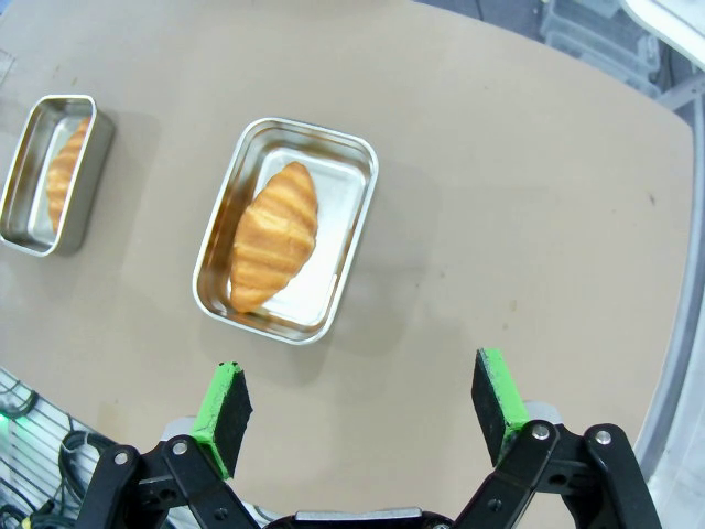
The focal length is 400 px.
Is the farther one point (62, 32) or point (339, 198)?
point (62, 32)

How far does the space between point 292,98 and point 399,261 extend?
0.203 m

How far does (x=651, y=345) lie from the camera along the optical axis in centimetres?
36.8

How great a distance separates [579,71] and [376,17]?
0.823 ft

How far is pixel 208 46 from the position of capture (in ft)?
1.304

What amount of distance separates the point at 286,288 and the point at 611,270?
34.6 cm

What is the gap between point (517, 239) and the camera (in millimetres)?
378

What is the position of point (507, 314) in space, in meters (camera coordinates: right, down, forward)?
(0.153, 0.041, 0.376)

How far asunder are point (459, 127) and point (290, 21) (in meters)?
0.230

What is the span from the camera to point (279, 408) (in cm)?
37.9

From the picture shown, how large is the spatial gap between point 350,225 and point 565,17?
5.150 ft

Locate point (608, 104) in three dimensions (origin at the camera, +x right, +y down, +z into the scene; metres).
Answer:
(0.306, -0.201, 0.380)

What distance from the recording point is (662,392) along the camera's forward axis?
1.224 m

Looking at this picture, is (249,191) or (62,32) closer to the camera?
(249,191)

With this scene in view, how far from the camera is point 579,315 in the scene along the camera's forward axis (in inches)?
14.67

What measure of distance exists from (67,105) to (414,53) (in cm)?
41.4

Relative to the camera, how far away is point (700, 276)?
4.014 ft

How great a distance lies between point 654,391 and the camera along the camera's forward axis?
0.363 metres

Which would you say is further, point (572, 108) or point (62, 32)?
point (62, 32)

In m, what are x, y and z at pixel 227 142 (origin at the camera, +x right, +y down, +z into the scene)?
(-0.131, -0.136, 0.391)

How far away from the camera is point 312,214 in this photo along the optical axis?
357mm
